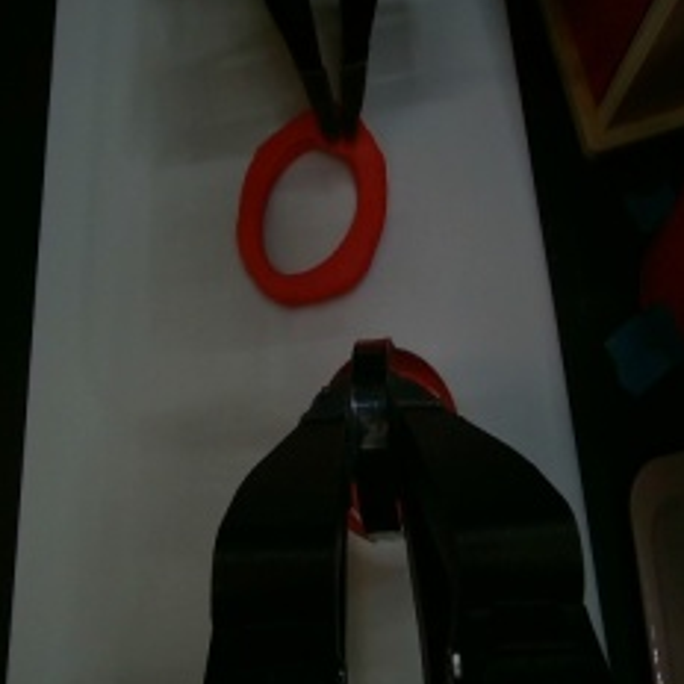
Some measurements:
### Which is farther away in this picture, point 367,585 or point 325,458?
Point 367,585

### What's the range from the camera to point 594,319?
Approx. 8.2 inches

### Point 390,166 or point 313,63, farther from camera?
Point 390,166

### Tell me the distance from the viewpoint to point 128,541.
Approx. 8.2 inches

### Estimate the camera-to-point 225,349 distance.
Approx. 8.8 inches

